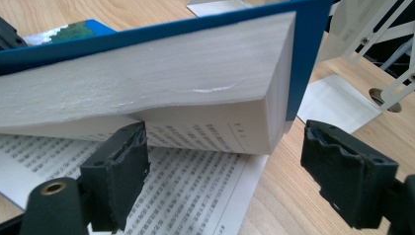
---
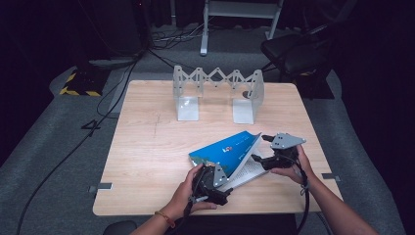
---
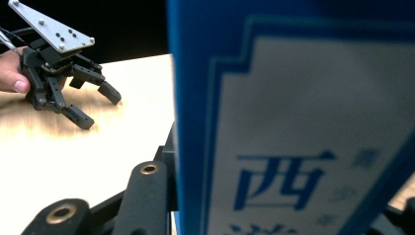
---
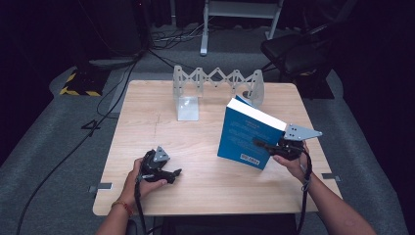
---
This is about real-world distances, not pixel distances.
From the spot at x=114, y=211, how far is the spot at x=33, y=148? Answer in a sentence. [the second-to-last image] In the real scene, the spot at x=114, y=211 and the spot at x=33, y=148 are separated by 29.1 cm, point to point.
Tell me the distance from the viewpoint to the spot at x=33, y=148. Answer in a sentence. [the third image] Along the camera's viewing axis, the spot at x=33, y=148 is 28.1 cm out.
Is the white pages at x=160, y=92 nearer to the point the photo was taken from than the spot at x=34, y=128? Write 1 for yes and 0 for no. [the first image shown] 1
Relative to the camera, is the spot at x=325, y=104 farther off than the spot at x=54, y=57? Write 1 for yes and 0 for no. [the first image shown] 1
